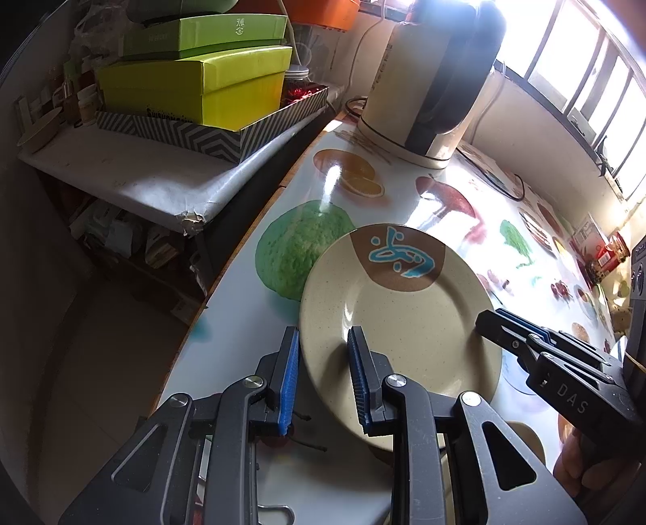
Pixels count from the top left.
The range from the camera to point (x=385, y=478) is 4.0 inches.
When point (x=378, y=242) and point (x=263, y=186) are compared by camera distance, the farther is point (x=263, y=186).
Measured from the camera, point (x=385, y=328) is 5.6 inches away.
